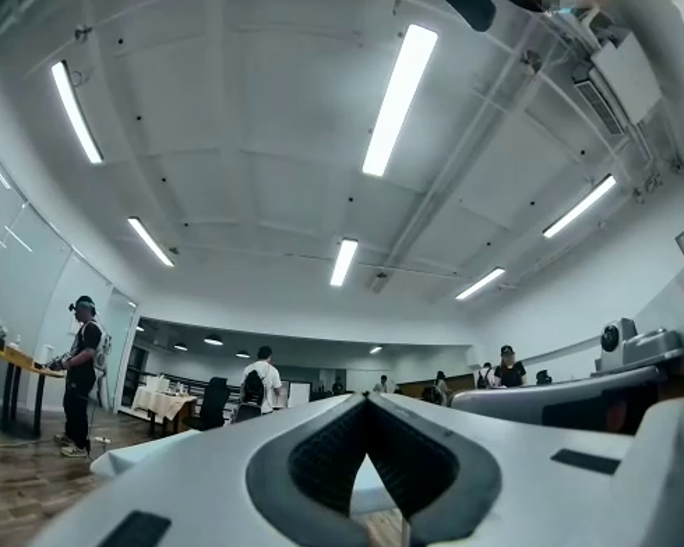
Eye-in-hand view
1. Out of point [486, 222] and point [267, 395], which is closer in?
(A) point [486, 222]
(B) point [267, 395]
(B)
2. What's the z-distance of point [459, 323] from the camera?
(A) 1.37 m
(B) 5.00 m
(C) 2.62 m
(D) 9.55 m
(B)
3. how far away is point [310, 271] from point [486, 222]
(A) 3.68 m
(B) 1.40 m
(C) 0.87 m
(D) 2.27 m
(A)
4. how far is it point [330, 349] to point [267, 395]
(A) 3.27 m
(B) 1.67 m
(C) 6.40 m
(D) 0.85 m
(A)
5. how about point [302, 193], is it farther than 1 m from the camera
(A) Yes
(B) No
(A)
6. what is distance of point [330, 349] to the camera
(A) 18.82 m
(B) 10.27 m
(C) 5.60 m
(C)
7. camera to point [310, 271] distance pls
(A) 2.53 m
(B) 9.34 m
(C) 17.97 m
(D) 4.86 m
(D)
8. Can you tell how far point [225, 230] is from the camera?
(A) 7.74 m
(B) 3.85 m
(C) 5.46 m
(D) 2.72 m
(B)
